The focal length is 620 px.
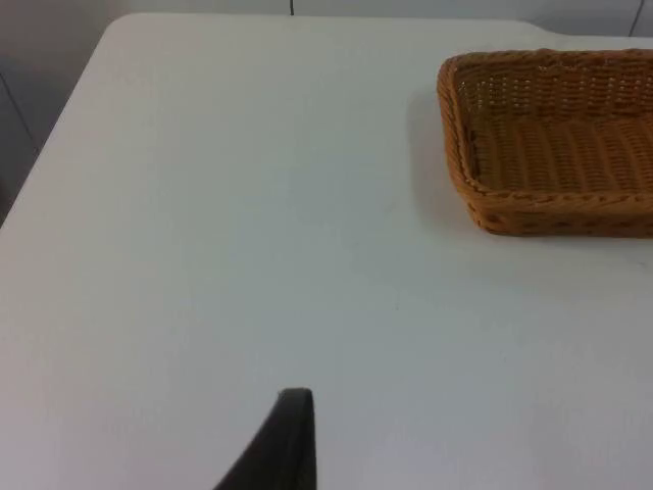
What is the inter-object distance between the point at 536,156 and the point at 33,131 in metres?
0.682

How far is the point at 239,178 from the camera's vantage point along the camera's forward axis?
56.5 cm

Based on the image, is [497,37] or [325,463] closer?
[325,463]

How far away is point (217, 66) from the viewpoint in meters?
0.678

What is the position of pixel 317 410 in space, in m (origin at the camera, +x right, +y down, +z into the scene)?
(-0.008, 0.103, 0.418)

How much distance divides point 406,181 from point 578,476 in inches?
11.05

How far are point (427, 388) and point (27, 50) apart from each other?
66.8 centimetres

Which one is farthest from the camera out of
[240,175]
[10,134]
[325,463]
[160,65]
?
[10,134]

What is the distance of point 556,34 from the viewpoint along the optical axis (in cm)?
73.0

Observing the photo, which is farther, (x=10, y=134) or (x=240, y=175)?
(x=10, y=134)

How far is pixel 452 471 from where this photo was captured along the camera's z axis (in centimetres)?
39.4

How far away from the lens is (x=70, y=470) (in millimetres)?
391

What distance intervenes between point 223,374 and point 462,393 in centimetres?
16.5

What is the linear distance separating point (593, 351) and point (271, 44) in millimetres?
473

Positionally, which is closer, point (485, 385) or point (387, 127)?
point (485, 385)

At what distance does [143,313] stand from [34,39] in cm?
49.1

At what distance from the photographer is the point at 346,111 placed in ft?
2.066

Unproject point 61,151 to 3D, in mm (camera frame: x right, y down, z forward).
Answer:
(-249, -97, 584)

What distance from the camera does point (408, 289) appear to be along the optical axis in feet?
1.594

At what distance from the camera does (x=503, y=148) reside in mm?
590

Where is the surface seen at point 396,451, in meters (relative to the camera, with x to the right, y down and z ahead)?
(0.042, 0.125, 0.402)

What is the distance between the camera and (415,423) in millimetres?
414

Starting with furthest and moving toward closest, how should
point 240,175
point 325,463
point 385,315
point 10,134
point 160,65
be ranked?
point 10,134
point 160,65
point 240,175
point 385,315
point 325,463
